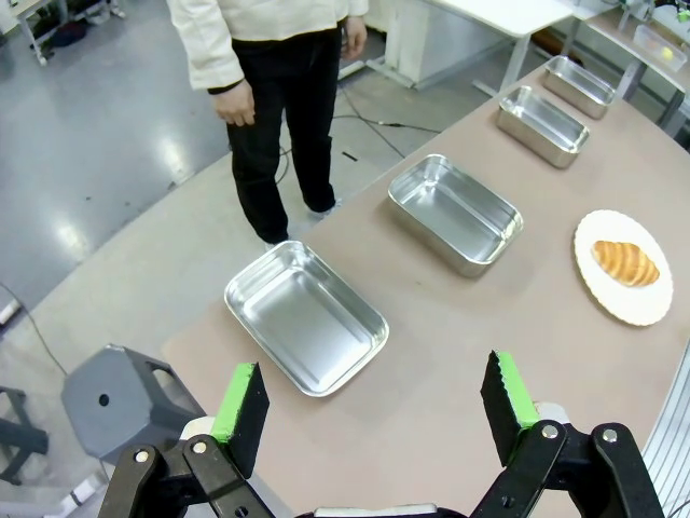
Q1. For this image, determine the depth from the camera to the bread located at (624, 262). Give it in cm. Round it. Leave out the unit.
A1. 52

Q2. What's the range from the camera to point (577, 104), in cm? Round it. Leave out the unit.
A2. 76

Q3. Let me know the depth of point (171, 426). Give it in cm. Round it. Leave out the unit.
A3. 93

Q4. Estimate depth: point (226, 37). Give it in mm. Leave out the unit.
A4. 693

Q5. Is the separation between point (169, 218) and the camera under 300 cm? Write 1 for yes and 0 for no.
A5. 1

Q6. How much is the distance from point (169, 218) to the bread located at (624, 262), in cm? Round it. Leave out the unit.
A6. 175

